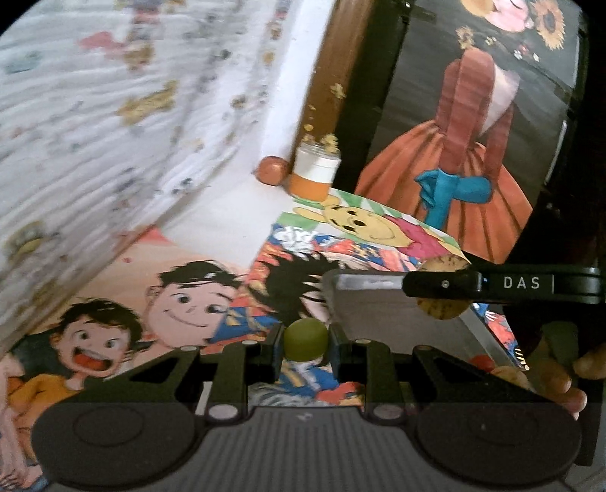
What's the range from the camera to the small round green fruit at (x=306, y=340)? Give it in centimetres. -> About 13.6 cm from the camera.
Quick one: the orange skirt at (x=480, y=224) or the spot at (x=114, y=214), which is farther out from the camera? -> Farther: the orange skirt at (x=480, y=224)
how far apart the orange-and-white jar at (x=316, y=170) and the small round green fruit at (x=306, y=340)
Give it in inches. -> I'd say 16.2 in.
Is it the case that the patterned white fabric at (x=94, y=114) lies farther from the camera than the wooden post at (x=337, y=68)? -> No.
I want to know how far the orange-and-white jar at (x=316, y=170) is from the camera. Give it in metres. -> Close to 0.493 m.
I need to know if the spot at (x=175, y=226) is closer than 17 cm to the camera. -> No.
